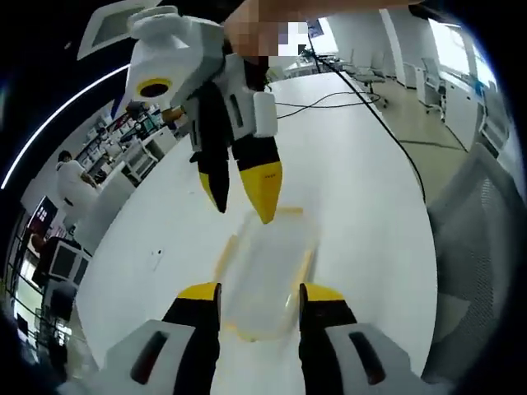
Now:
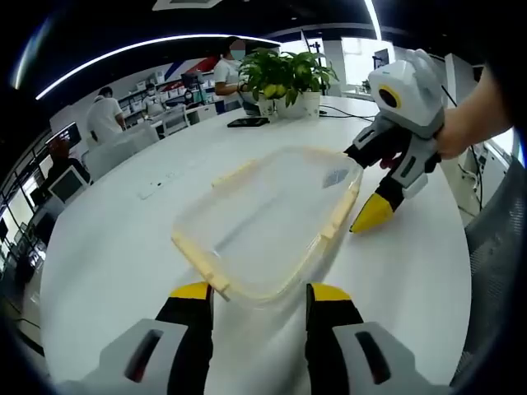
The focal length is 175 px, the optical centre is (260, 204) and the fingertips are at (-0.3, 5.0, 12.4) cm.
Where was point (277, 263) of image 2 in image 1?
[277, 301]
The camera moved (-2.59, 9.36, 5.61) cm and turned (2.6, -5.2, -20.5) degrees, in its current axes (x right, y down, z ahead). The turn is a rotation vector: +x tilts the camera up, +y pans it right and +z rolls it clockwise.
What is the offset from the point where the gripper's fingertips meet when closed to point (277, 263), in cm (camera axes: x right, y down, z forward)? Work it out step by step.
Match in image 1: (277, 301)
Lens distortion: too large to triangulate
Depth by eye ≈ 15.0 cm
Right of the camera ≈ 1.6 cm
Down from the camera ≈ 5.4 cm
Offset = (right, down, depth) − fingertips = (1.6, 5.4, 15.0) − (-0.3, 5.0, 12.4) = (1.9, 0.4, 2.6) cm
Would the fingertips close on that exact spot? no
